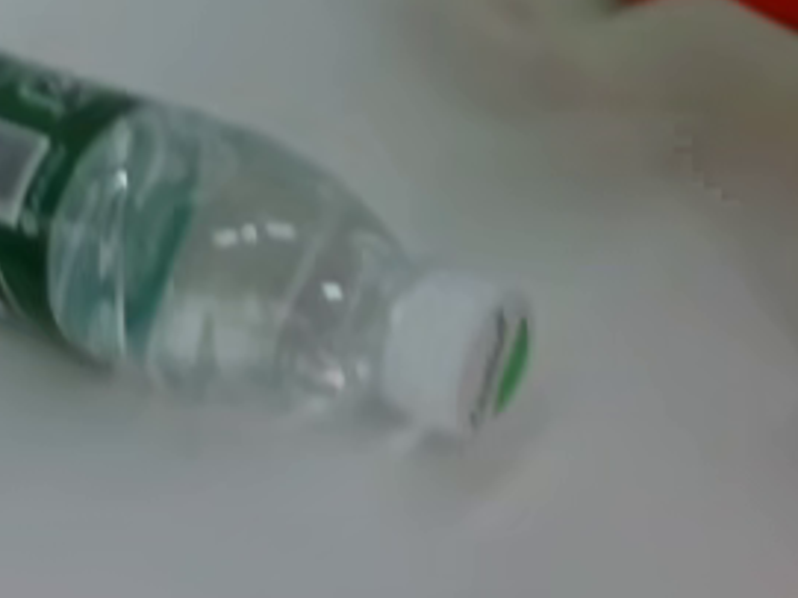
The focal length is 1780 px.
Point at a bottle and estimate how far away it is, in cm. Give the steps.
Location: (148, 240)
Edges: (127, 381), (224, 122)
Span in pixels = sqrt((224 - 127)^2 + (381 - 122)^2) = 277 px
Real span ≈ 6.2 cm
Distance = focal length * real span / span in pixels = 1780 * 6.2 / 277 = 39.8 cm
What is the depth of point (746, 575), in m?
0.34
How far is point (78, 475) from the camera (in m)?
0.39
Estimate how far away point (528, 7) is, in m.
0.48
